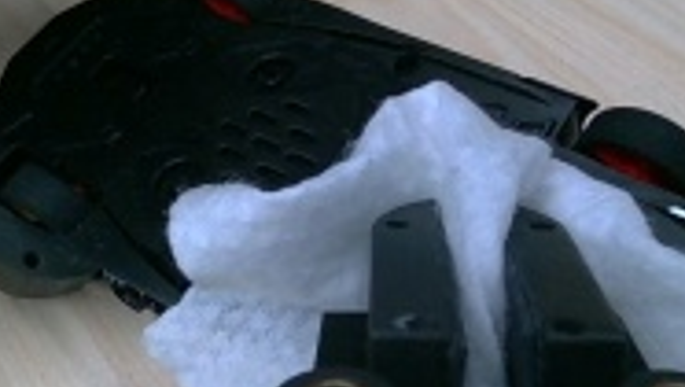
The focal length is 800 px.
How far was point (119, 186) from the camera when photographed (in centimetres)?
15.0

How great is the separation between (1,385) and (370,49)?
97mm

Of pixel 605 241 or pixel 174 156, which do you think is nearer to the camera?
pixel 605 241

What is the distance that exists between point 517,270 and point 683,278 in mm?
26

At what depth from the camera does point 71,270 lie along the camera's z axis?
0.492ft

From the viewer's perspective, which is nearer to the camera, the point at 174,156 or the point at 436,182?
the point at 436,182

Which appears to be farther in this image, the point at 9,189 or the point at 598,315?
the point at 9,189

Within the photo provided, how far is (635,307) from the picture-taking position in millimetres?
97

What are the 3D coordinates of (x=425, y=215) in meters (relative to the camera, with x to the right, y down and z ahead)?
(0.010, 0.003, 0.096)

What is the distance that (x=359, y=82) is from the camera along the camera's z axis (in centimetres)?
15.1

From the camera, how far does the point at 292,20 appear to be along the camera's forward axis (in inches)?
6.44

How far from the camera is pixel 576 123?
0.140m

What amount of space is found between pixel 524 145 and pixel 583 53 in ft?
0.292

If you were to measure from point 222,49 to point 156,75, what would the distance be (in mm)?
14

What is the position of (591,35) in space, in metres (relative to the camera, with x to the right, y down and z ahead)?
(0.061, -0.039, 0.193)

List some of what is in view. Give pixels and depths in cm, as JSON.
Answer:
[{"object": "white wipe", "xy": [311, 237], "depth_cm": 9.9}]

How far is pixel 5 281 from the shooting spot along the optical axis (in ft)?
0.512

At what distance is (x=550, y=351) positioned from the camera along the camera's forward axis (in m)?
0.071
